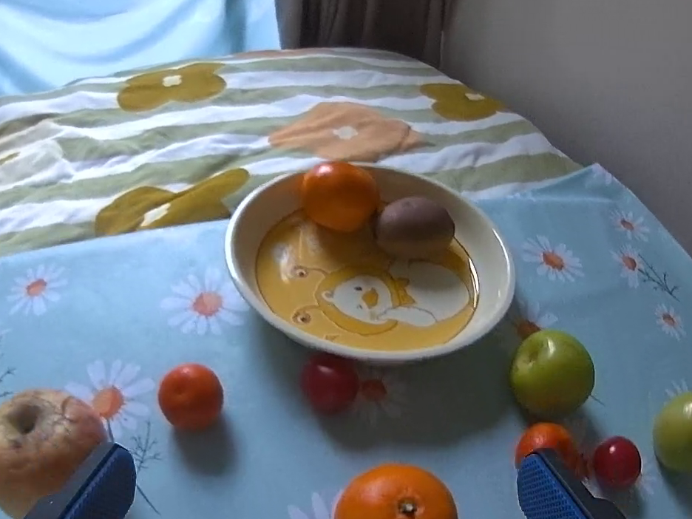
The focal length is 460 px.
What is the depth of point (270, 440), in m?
0.244
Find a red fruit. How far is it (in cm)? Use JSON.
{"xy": [329, 384], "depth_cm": 24.4}
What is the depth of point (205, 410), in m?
0.230
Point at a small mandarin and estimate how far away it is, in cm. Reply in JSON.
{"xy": [190, 396], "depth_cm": 22.7}
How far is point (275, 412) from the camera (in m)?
0.256
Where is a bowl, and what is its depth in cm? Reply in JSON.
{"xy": [495, 280], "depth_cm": 30.5}
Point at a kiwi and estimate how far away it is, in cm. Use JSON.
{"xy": [415, 226], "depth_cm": 31.5}
